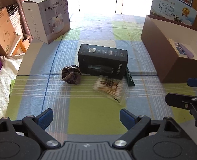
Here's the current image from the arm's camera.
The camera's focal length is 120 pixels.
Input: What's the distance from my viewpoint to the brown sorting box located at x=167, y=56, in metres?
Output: The brown sorting box located at x=167, y=56 sits about 0.296m away.
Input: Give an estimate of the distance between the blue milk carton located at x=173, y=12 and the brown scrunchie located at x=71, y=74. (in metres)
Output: Somewhere around 0.633m.
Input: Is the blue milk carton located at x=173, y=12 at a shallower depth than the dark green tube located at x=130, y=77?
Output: Nope
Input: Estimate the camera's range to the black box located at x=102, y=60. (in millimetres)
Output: 287mm from the camera.
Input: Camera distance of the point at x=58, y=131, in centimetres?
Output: Approximately 24.2cm.
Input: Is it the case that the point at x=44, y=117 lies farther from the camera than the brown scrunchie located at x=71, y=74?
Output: Nope
